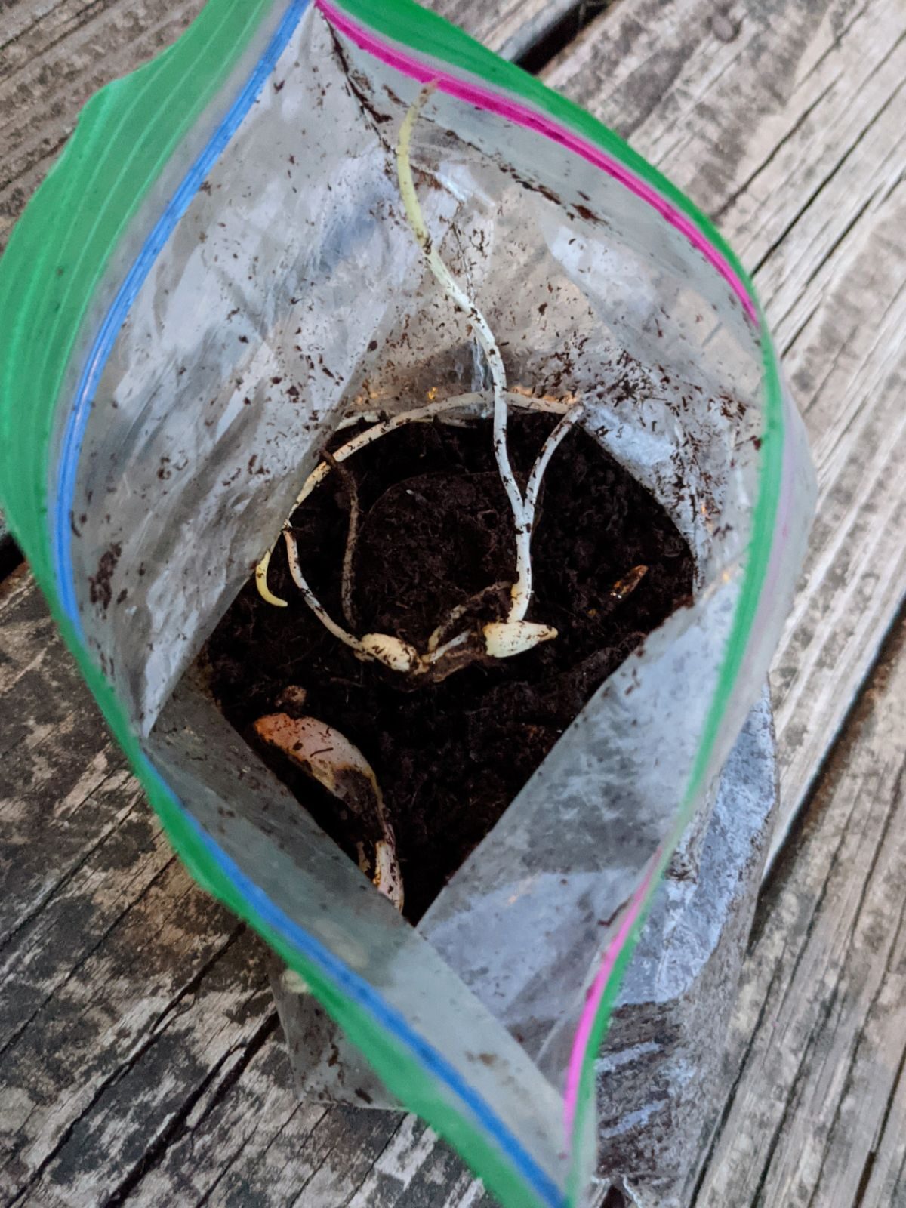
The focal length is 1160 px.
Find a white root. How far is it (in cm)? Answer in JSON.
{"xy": [521, 505], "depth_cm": 18.1}
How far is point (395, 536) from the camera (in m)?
0.188
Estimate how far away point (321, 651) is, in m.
0.185
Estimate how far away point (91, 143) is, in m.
0.157
